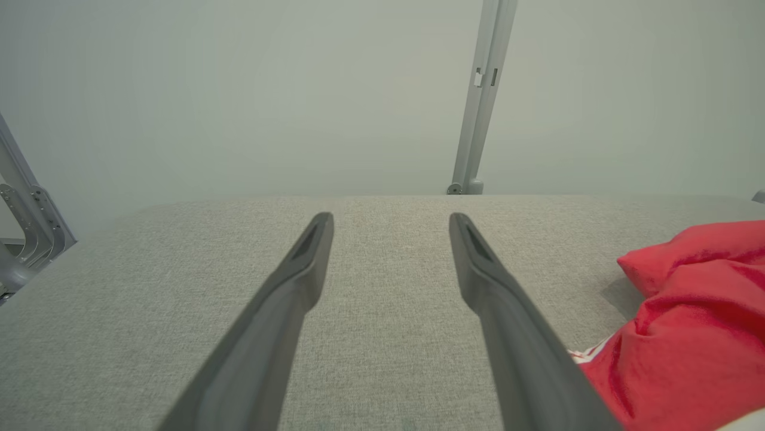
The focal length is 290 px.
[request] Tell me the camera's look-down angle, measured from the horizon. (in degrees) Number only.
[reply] 33
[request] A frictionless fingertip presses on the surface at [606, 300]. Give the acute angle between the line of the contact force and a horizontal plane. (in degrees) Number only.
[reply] 90
